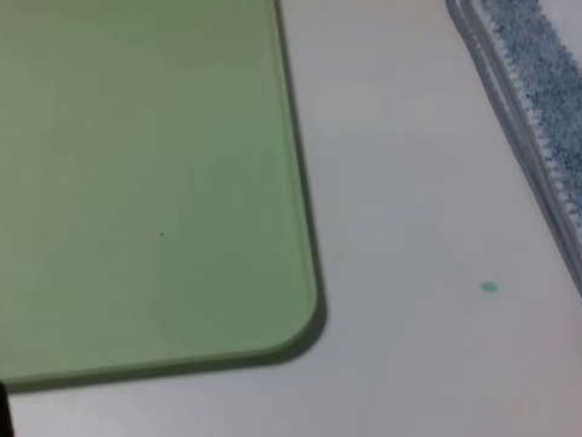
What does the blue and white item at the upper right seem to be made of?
Fabric, with a fuzzy texture

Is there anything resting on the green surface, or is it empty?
Empty, apart from a tiny dark speck

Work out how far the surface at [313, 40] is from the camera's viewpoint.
52.7 cm

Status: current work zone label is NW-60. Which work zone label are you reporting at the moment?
The current work zone label is NW-60.

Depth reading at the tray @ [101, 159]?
46.4 cm

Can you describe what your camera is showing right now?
I'm looking down at a pale surface with a flat green object with a rounded corner on the left. A blue and white piece of fabric with a grey edge is in the upper right, and there's a small green mark on the pale surface near it. A bit of something dark shows at the lower left edge.

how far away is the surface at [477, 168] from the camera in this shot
45.7 cm

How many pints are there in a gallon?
Eight pints

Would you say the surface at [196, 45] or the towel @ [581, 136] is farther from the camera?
The surface at [196, 45]

